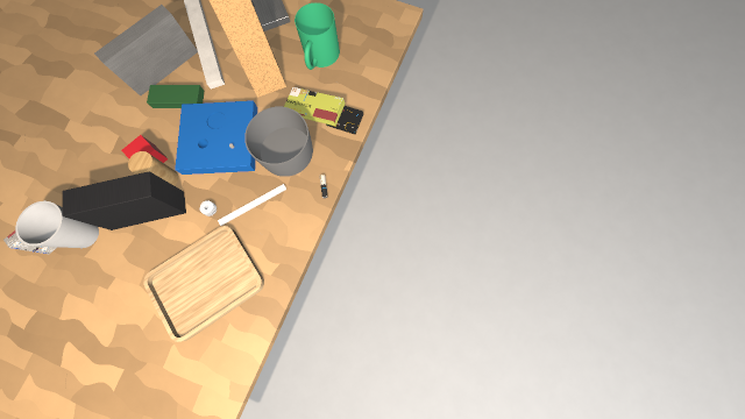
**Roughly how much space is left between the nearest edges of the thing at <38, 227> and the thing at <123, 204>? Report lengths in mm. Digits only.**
12

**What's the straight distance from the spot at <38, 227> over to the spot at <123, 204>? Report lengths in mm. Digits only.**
175

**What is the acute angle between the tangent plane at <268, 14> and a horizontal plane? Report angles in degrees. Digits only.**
0

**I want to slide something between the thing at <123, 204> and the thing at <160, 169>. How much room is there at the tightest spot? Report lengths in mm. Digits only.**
13

